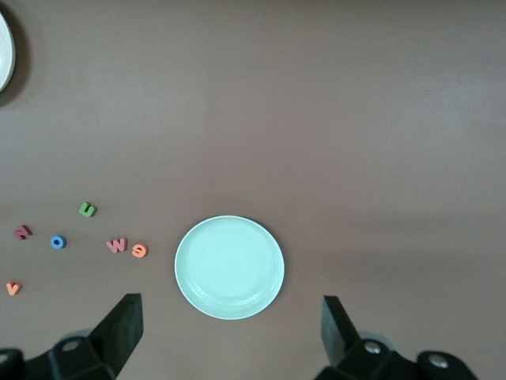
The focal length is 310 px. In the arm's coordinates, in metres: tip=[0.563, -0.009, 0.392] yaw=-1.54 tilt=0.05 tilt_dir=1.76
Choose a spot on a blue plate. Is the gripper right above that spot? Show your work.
Blue plate: at (229, 267)
Going straight down, the gripper lands at: (258, 197)
Offset right in the picture ≈ -0.054 m
Offset up in the picture ≈ -0.130 m
Picture right, in the arm's axes = (cos(yaw), sin(yaw)) = (cos(-1.54), sin(-1.54)) = (0.031, -1.000)
Picture up, in the arm's axes = (-sin(yaw), cos(yaw)) = (1.000, 0.031)
Move = offset right * picture right + offset up * picture up = -0.054 * (0.031, -1.000) + (-0.130) * (1.000, 0.031) = (-0.132, 0.050) m
Target = tip + move = (0.563, -0.009) + (-0.132, 0.050) = (0.431, 0.041) m
Length of the move = sqrt((-0.132)^2 + 0.050^2) = 0.141 m
Lined up (within 0.02 m)? 0.141 >= 0.02, so no
